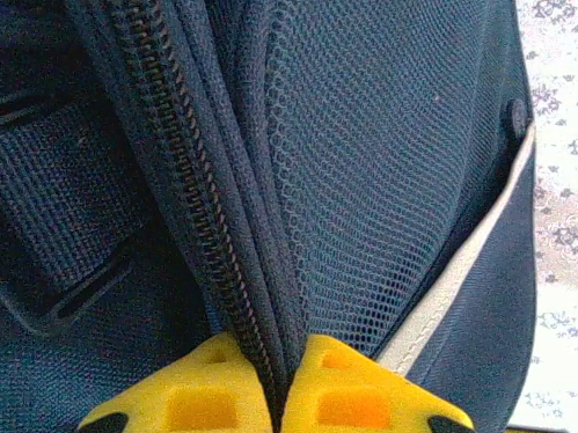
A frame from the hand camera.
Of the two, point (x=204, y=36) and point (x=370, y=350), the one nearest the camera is point (x=204, y=36).
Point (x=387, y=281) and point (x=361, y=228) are 0.020 metres apart.
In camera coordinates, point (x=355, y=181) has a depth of 0.114 metres.
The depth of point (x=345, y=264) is 0.112 metres.
